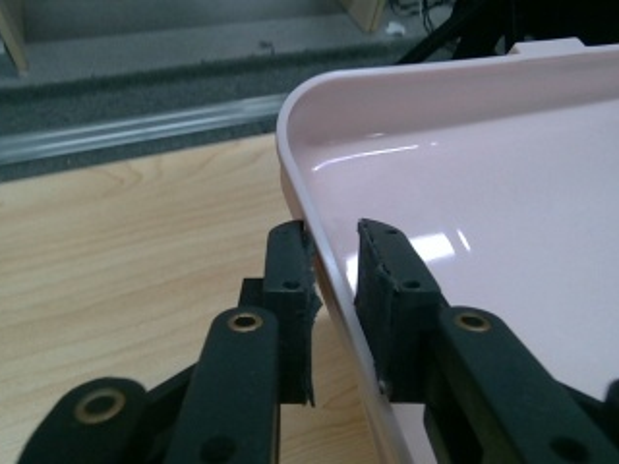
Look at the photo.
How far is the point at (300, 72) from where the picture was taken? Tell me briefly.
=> Close to 132.2 cm.
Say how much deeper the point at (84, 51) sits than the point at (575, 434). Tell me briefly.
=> Something like 118.0 cm.
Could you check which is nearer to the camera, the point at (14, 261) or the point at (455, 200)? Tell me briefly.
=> The point at (455, 200), by the look of it.
